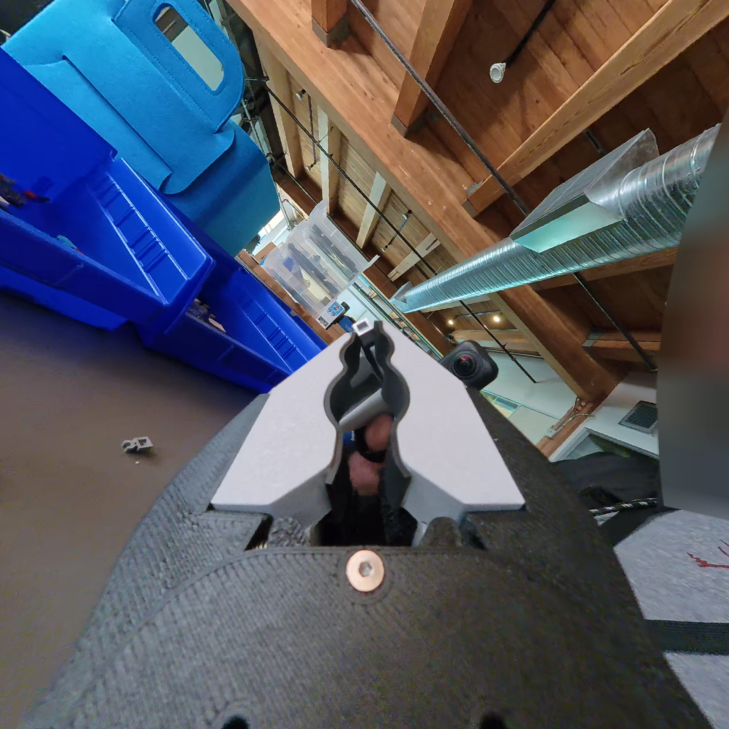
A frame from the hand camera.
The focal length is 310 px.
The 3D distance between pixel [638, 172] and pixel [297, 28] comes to 3.84 metres.
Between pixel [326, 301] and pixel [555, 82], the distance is 2.45 metres.
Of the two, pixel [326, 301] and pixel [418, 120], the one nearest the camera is pixel [326, 301].
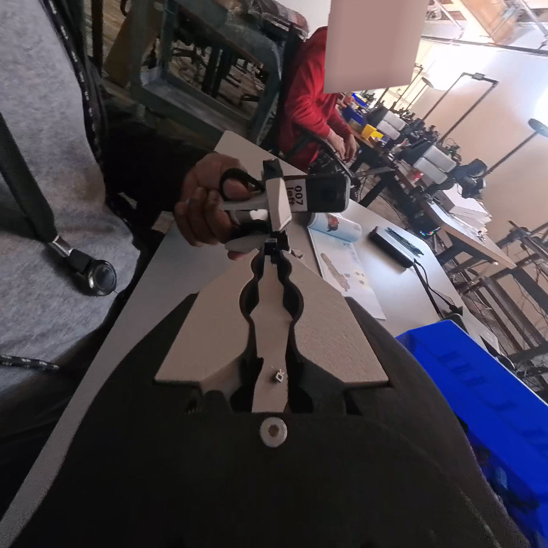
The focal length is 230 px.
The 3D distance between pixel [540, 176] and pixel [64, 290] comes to 5.12 metres.
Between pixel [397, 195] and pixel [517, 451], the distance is 1.55 metres.
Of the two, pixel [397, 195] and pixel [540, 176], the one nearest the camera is pixel [397, 195].
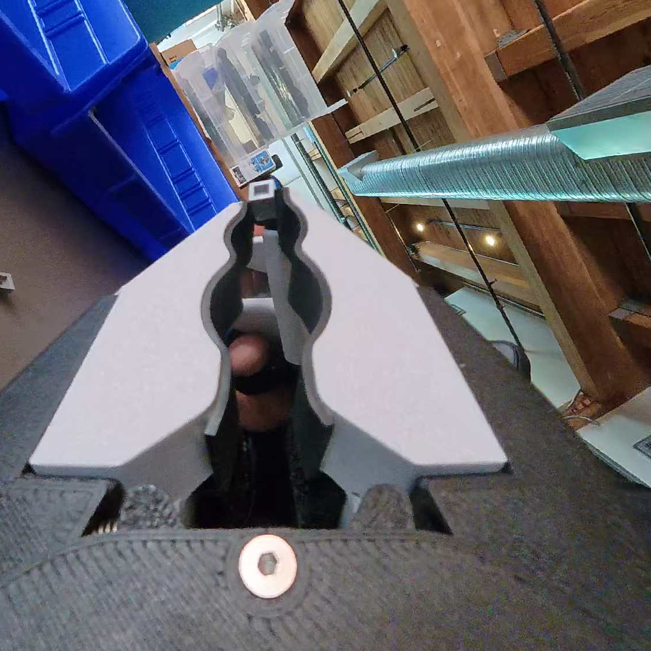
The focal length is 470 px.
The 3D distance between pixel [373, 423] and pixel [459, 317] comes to 0.03 metres.
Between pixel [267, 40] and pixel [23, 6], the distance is 1.56 metres.
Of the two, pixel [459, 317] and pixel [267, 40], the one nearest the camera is pixel [459, 317].
